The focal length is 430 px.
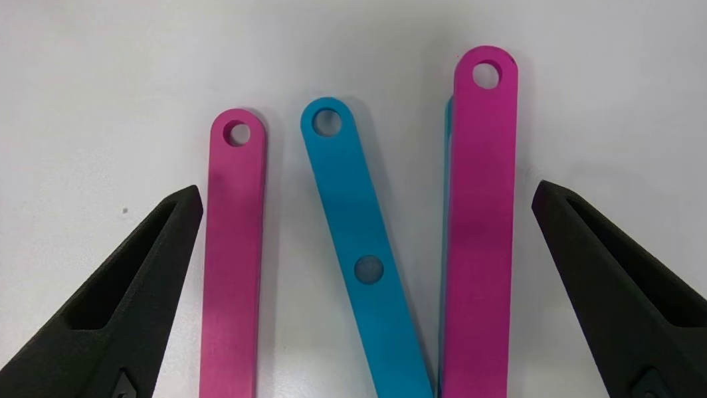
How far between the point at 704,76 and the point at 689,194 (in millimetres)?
41

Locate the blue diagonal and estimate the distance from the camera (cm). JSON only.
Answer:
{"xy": [368, 270], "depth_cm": 14.5}

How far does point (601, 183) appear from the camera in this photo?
15.2 centimetres

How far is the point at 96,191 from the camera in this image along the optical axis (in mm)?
147

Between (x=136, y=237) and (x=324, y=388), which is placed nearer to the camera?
(x=136, y=237)

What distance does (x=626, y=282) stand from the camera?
8.7 cm

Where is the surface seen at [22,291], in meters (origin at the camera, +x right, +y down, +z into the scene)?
(-0.116, 0.032, 0.144)

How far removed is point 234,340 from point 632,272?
0.113 m

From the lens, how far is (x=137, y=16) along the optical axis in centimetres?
15.1

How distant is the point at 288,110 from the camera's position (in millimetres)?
150

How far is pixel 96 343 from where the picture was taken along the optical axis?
2.82 inches

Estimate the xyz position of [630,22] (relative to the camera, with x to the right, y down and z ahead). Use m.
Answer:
(0.096, -0.061, 0.157)

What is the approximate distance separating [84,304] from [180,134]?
0.081m

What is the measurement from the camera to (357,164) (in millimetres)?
143

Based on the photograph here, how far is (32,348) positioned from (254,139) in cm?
8.9

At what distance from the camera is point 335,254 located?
0.147 meters

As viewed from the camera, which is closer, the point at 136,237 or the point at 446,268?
the point at 136,237
